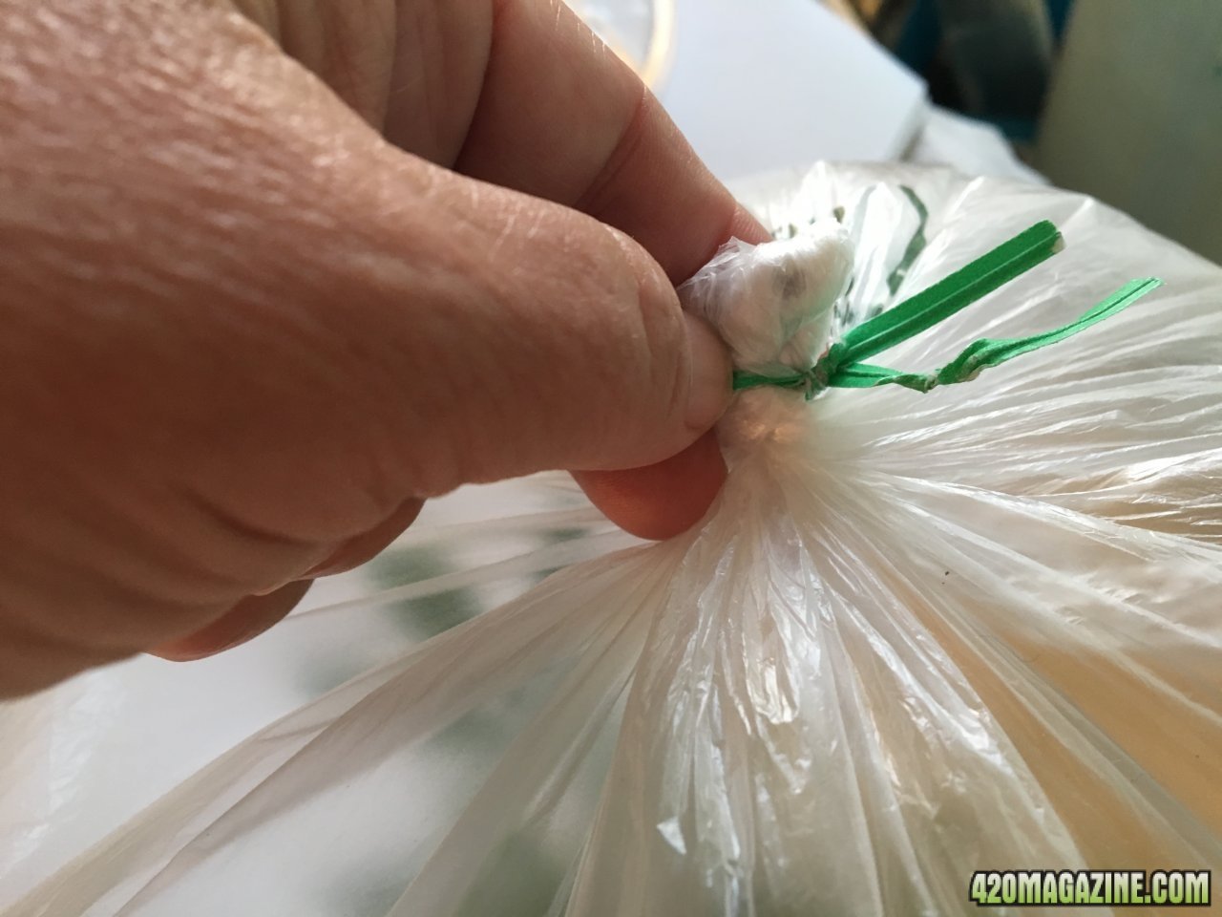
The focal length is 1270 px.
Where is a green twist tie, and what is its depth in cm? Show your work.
Position in the image: (938, 312)
Endpoints: (737, 389), (1155, 279)
Size in pixels = √((1155 − 737)² + (389 − 279)²) = 432 px
Actual size ≈ 4.8 cm
Distance from the camera = focal length × actual size / size in pixels = 1270 × 4.8 / 432 = 14.1 cm
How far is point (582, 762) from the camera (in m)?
0.140
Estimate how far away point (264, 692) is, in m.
0.159
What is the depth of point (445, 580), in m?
0.163
